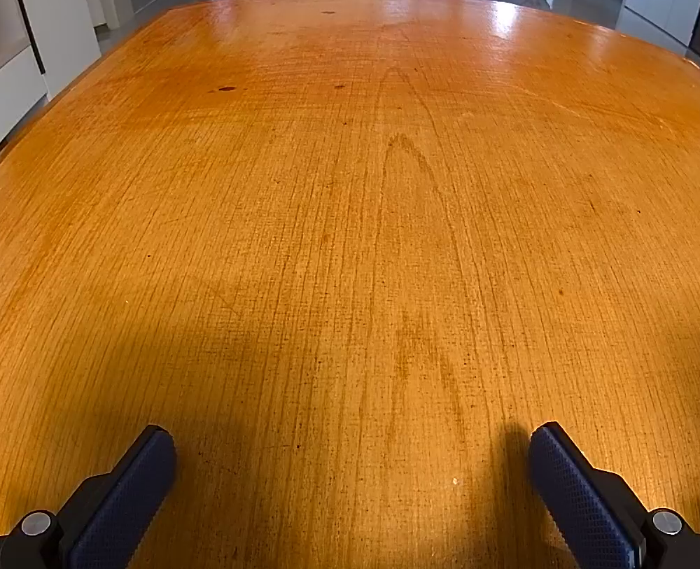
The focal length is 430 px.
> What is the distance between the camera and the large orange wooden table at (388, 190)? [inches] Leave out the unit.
6.7
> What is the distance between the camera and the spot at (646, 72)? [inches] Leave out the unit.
12.4
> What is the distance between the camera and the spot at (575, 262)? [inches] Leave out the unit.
5.7
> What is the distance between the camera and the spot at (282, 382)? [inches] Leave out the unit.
4.6
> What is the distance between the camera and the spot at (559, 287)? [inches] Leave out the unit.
5.4
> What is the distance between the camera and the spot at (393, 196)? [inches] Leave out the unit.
6.6
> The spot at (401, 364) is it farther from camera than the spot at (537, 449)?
Yes
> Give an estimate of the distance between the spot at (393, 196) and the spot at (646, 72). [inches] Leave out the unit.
14.1
